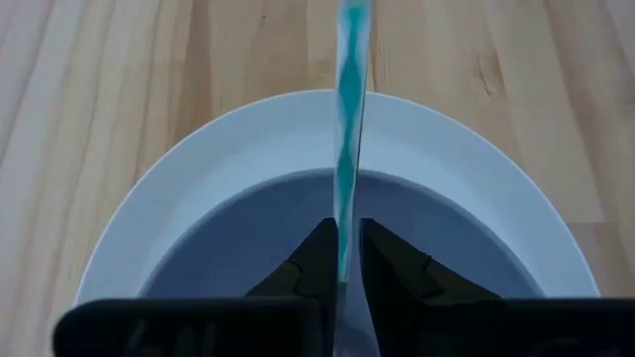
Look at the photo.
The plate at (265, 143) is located 111 mm from the end effector's fingertips.
